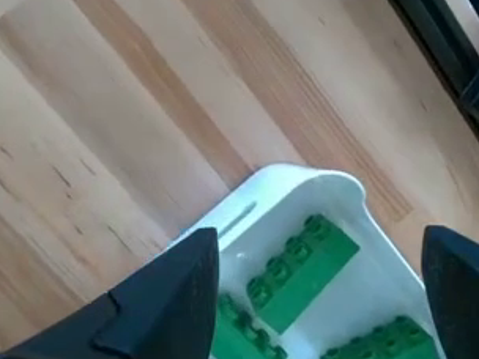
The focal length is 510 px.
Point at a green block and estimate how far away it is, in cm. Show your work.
Pixel: (284, 290)
Opposite edges: (258, 316), (338, 228)
Apparent size = sqrt((338 - 258)^2 + (316 - 228)^2) = 119 px
True size: about 6.4 cm
Distance from the camera = focal length * true size / apparent size = 510 * 6.4 / 119 = 27.4 cm
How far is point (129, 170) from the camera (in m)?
0.29
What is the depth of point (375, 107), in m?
0.31
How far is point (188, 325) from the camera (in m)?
0.08
